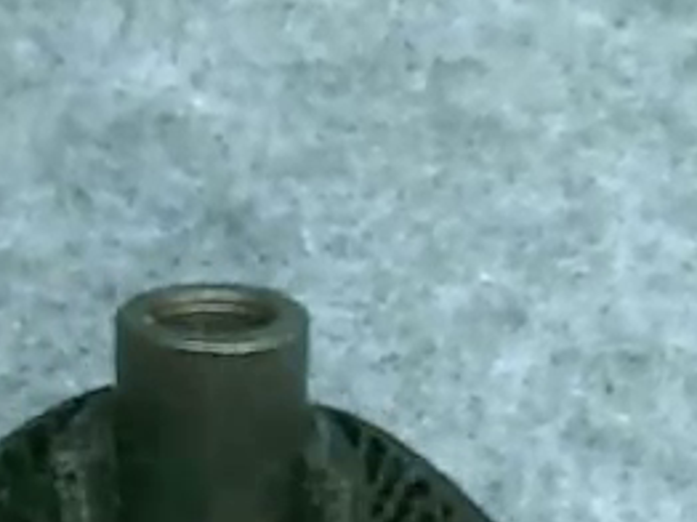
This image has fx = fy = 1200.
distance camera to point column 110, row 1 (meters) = 0.130
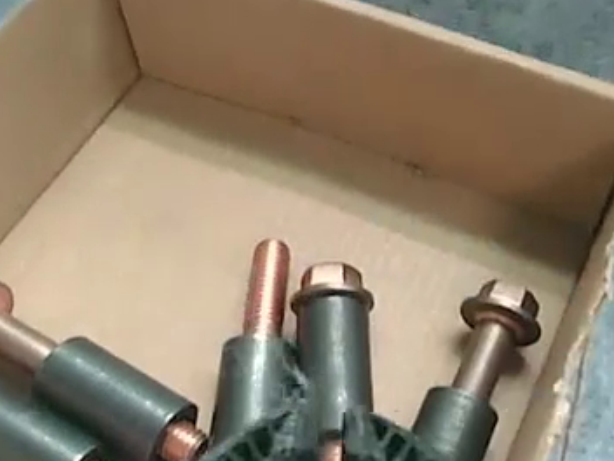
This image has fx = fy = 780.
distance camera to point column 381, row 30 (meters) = 0.196
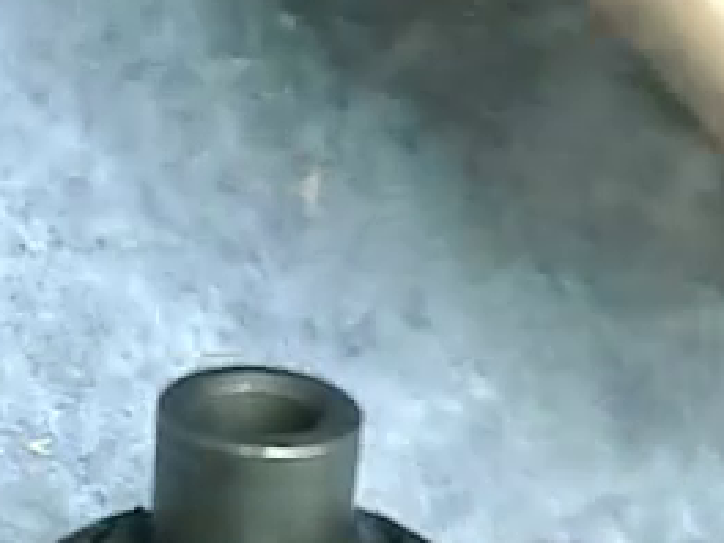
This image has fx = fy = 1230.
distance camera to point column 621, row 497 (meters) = 0.163
